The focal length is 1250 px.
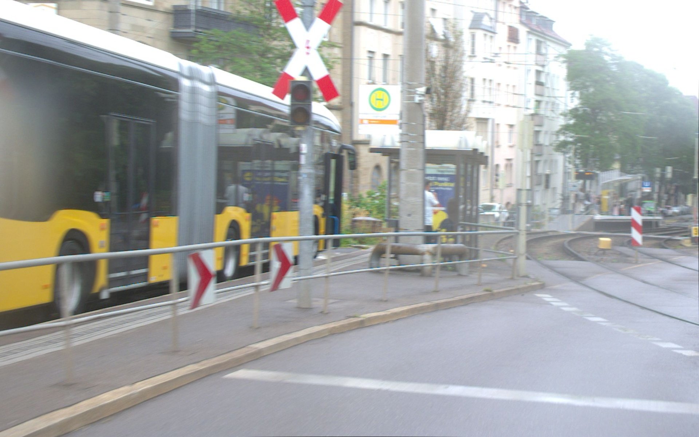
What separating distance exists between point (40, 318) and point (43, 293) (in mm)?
526

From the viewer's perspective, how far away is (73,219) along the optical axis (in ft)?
43.2

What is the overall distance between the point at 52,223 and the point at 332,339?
10.3 feet

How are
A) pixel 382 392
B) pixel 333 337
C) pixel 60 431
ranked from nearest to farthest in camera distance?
pixel 60 431, pixel 382 392, pixel 333 337

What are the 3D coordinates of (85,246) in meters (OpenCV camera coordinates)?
(-2.92, 0.36, 13.88)

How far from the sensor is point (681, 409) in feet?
32.0

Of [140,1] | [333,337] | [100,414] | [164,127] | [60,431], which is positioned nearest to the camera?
[60,431]

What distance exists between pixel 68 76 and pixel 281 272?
459 cm

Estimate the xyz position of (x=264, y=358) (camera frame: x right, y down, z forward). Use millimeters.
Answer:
(-748, 1302, 11304)

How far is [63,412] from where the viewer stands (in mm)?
8183

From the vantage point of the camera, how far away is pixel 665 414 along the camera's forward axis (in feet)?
31.1

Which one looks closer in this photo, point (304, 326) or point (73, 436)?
point (73, 436)

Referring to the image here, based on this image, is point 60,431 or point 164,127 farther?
point 164,127

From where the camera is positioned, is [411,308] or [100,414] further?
[411,308]

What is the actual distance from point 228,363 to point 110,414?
2823 millimetres

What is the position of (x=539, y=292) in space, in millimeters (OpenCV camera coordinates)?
(3275, 1319, 21218)

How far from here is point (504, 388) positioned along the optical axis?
1064 centimetres

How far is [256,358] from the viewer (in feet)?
37.2

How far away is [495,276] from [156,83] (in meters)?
10.7

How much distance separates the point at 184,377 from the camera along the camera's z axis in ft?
32.9

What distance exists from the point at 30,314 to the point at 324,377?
126 inches

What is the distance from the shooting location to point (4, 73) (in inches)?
620

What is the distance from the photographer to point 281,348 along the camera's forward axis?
11723 millimetres
